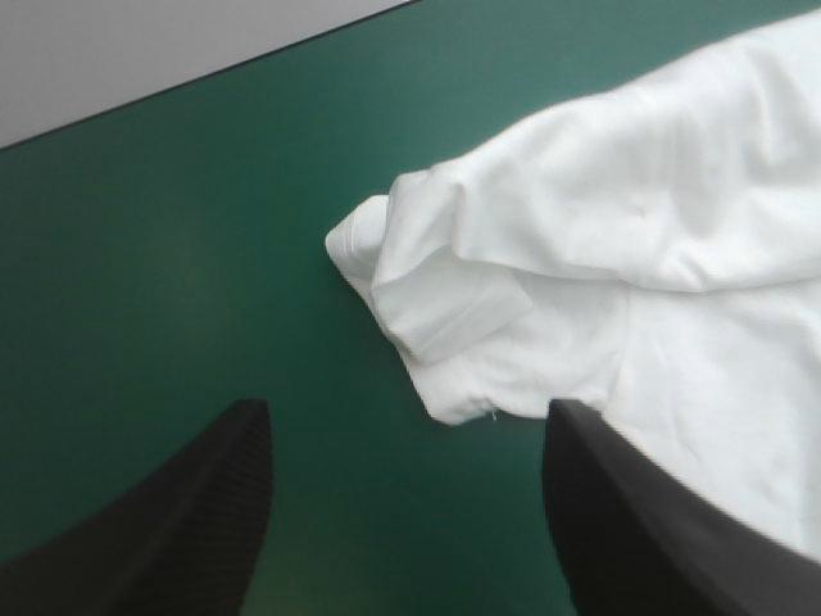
If the hand keeps moving straight where it points, how far until the fingertips are level with the sleeve at pixel (449, 322) in cm?
Answer: about 12.3cm
Where's the sleeve at pixel (449, 322) relative to the claw, left or right?
Answer: right
